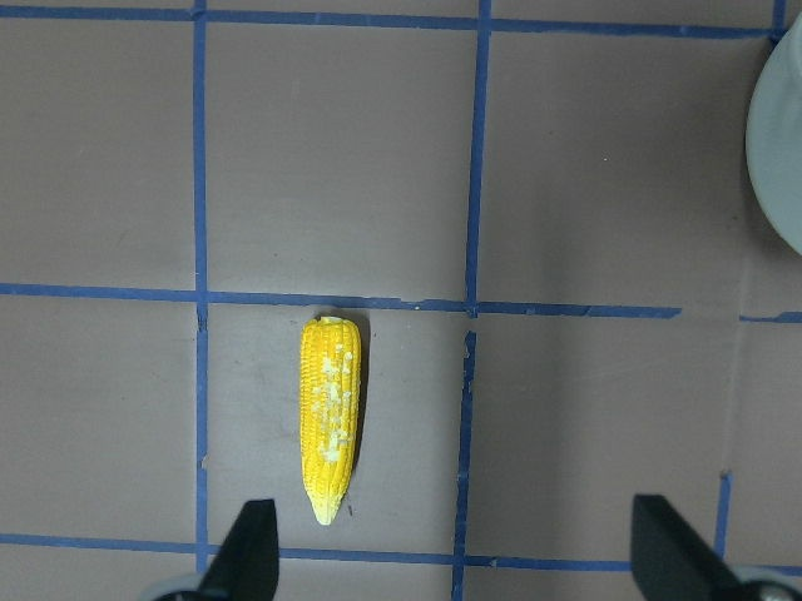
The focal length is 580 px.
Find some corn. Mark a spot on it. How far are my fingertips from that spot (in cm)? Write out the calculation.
Where the fingertips would meet: pixel (449, 511), depth ≈ 16.0 cm
Corn: pixel (330, 341), depth ≈ 47.5 cm
Ahead = object depth - fingertip depth = 47.5 - 16.0 = 31.5 cm
Right of the fingertips ≈ -7.3 cm
Down from the fingertips ≈ -2.6 cm
Distance = sqrt(ahead^2 + right^2 + down^2) = sqrt(31.5^2 + (-7.3)^2 + (-2.6)^2) = 32.4 cm
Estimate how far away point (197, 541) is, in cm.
54.4
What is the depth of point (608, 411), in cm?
52.3
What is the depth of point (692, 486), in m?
0.530
